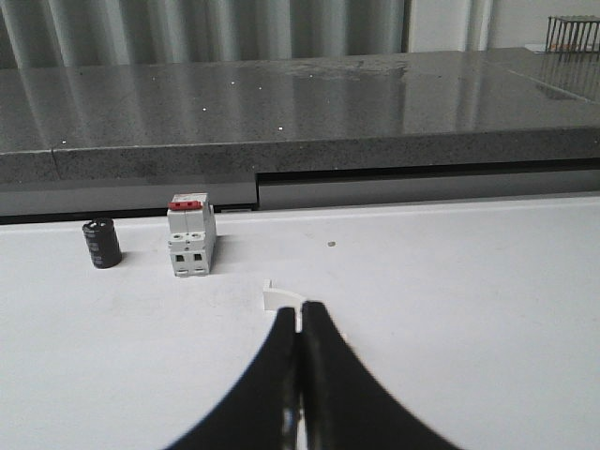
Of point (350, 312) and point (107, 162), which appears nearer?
point (350, 312)

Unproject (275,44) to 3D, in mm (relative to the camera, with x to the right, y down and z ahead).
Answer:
(-50, -388, 1060)

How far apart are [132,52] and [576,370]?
1036 mm

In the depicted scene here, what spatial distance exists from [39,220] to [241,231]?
258mm

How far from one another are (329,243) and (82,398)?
0.283 metres

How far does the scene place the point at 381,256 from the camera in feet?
1.615

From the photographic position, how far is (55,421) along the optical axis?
0.323 m

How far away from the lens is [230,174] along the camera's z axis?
22.67 inches

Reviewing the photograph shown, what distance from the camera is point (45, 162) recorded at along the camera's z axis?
528 mm

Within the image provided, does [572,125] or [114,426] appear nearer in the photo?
[114,426]

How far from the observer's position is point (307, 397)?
0.092 metres

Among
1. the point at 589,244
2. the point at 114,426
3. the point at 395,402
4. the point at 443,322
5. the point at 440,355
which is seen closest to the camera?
the point at 395,402

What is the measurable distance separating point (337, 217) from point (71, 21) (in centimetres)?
83.3

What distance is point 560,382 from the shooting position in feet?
1.103

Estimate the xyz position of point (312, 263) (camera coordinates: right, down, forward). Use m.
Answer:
(0.017, 0.052, 0.485)

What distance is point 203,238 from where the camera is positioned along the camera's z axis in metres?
0.457

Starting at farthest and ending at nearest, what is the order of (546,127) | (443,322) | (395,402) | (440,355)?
1. (546,127)
2. (443,322)
3. (440,355)
4. (395,402)

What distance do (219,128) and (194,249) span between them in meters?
0.195

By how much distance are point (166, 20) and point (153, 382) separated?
89.7 centimetres

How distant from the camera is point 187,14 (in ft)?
3.403

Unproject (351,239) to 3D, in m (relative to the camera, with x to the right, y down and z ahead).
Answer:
(0.062, 0.029, 0.526)

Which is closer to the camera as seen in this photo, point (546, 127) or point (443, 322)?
point (443, 322)

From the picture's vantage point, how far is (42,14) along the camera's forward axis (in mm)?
1041
